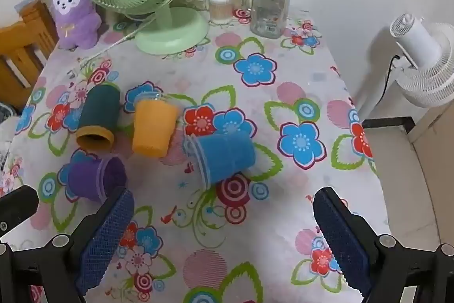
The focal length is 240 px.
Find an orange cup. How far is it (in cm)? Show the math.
Pixel: (156, 116)
Edge pixels: (134, 120), (174, 129)
Apparent size = √((174 - 134)² + (129 - 120)²) = 41 px
Physical size ≈ 6.2 cm
Depth = focal length × physical size / apparent size = 240 × 6.2 / 41 = 36.3 cm
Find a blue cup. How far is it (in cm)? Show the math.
Pixel: (219, 157)
Edge pixels: (213, 134), (233, 175)
Apparent size = √((233 - 213)² + (175 - 134)²) = 46 px
Physical size ≈ 5.9 cm
Depth = focal length × physical size / apparent size = 240 × 5.9 / 46 = 30.8 cm
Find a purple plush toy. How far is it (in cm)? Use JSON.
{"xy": [77, 20], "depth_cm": 46.7}
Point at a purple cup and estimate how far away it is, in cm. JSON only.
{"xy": [94, 180], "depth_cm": 28.3}
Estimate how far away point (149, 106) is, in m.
0.343
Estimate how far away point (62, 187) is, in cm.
33.7
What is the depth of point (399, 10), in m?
0.574
